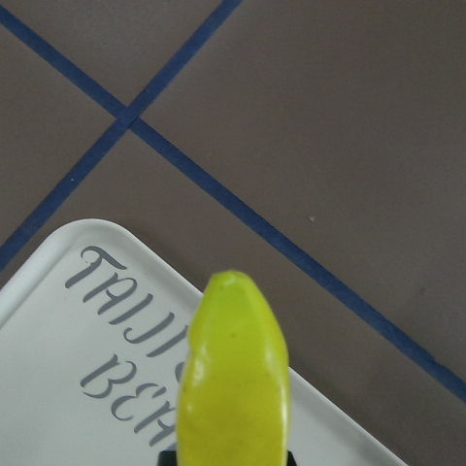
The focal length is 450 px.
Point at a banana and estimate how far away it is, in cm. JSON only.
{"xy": [234, 390], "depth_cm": 12.3}
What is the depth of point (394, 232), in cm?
27.8
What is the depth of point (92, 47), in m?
0.29
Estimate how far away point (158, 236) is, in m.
0.27
